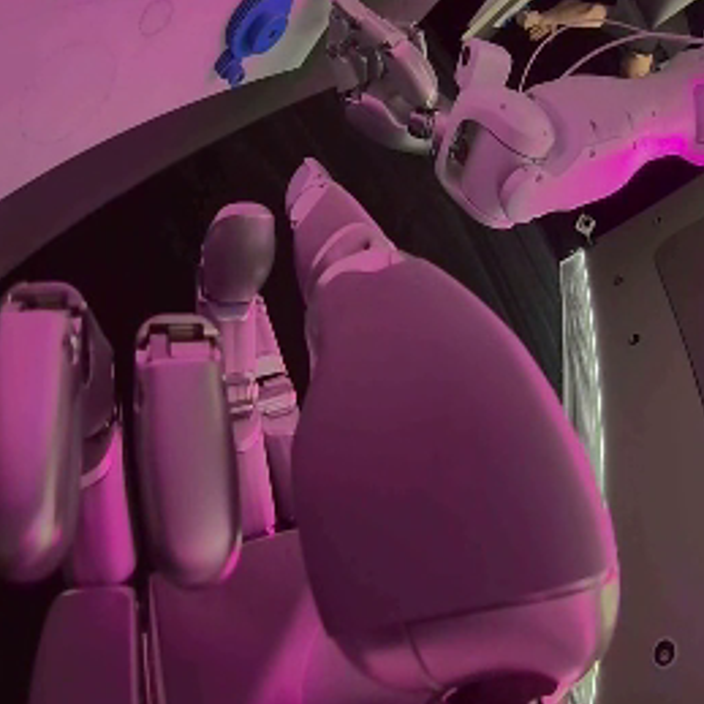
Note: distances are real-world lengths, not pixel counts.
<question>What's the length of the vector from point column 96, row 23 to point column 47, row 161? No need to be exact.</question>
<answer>roughly 88 mm</answer>
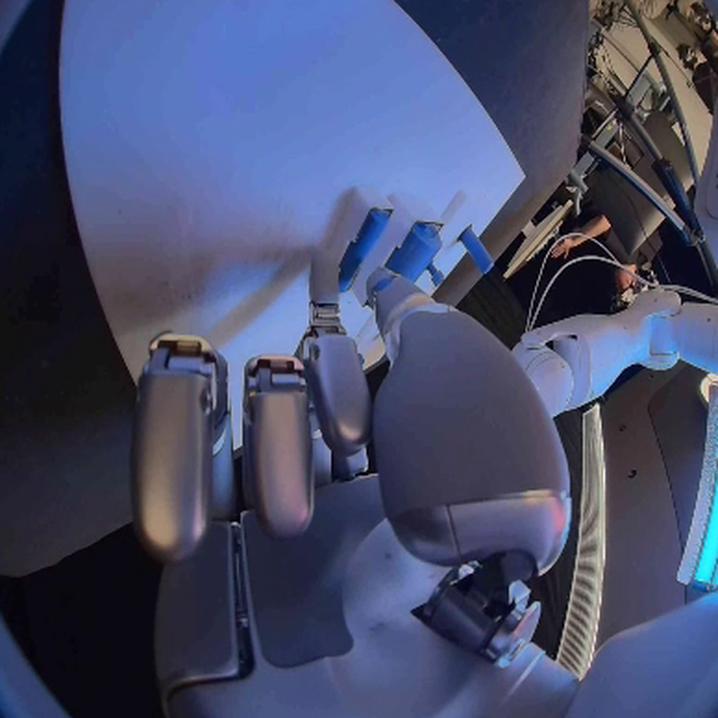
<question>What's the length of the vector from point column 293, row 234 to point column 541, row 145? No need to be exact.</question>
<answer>roughly 311 mm</answer>
